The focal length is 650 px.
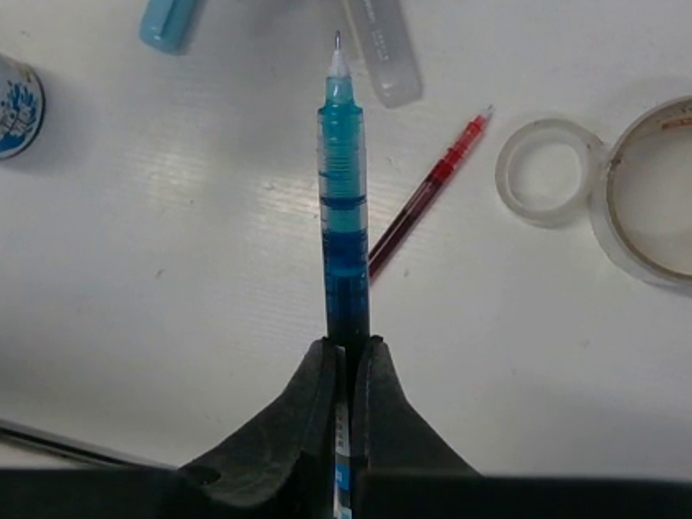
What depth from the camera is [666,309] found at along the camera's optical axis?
316 millimetres

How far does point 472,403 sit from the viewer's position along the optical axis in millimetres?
336

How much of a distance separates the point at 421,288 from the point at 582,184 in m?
0.099

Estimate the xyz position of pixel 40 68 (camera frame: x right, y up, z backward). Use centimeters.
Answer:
(-18.9, 11.9, -40.9)

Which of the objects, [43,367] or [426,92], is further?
[43,367]

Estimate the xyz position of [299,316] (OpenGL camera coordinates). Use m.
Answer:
(-0.025, -0.032, -0.361)

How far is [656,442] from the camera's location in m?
0.313

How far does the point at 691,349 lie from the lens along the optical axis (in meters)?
0.312

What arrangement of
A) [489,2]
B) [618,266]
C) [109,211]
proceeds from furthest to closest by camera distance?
[109,211] > [489,2] > [618,266]

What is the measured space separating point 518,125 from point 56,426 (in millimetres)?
321

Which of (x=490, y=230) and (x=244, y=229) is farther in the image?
(x=244, y=229)

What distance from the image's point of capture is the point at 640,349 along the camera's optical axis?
318mm

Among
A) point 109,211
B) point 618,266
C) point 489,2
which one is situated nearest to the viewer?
point 618,266

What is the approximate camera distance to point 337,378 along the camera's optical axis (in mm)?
122

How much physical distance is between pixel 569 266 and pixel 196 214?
0.210 metres

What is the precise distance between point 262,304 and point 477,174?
0.456 feet

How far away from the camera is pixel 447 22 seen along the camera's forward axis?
350 millimetres

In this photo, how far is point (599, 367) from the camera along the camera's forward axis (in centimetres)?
32.2

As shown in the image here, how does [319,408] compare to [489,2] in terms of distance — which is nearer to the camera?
[319,408]

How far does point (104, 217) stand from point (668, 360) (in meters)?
0.325

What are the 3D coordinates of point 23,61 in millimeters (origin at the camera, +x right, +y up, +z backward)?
(-201, 124, -412)

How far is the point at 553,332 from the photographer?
32.8 centimetres

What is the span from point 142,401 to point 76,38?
0.225m
